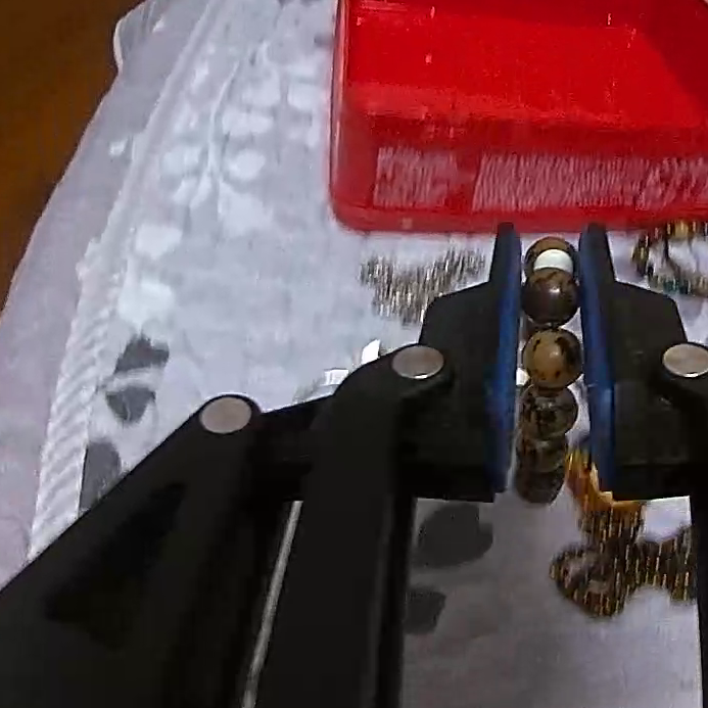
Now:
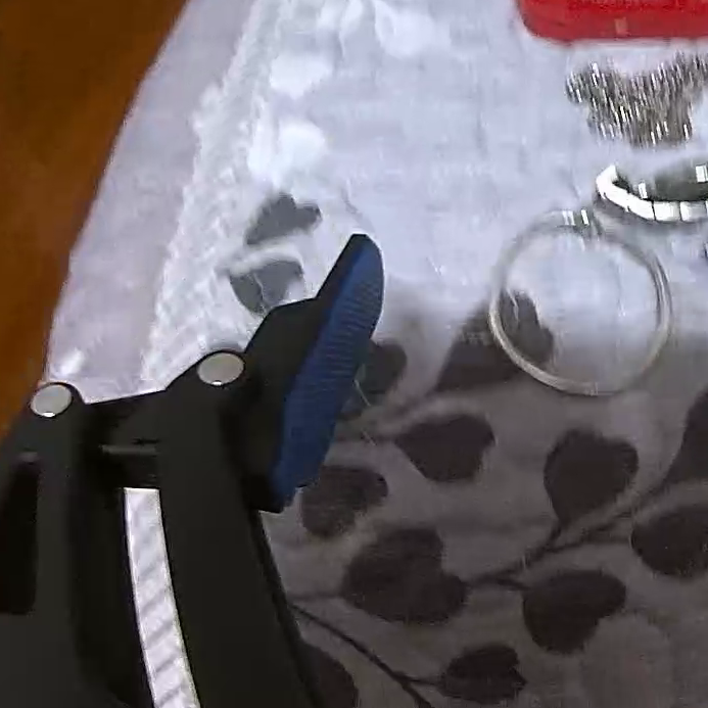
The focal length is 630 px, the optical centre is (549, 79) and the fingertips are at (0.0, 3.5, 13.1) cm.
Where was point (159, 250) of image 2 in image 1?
[54, 366]
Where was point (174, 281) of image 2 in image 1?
[65, 390]
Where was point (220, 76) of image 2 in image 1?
[99, 231]
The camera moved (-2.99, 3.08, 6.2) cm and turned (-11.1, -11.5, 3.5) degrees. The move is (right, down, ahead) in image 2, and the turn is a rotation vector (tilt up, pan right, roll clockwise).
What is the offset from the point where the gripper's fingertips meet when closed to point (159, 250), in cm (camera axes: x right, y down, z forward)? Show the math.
In image 1: (54, 366)
Lens distortion: too large to triangulate
Depth ≈ 14.5 cm
Right of the camera ≈ -10.8 cm
Down from the camera ≈ 4.7 cm
From the fingertips = (right, down, depth) - fingertips = (-10.8, 4.7, 14.5) - (0.0, 3.5, 13.1) = (-10.8, 1.2, 1.4) cm
Is that point where the fingertips would close? no
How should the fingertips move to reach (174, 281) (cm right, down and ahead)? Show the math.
In image 1: (65, 390)
Lens distortion: too large to triangulate
Depth ≈ 13.9 cm
Right of the camera ≈ -9.9 cm
Down from the camera ≈ 5.4 cm
From the fingertips = (right, down, depth) - fingertips = (-9.9, 5.4, 13.9) - (0.0, 3.5, 13.1) = (-9.9, 1.9, 0.8) cm
Is that point where the fingertips would close? no
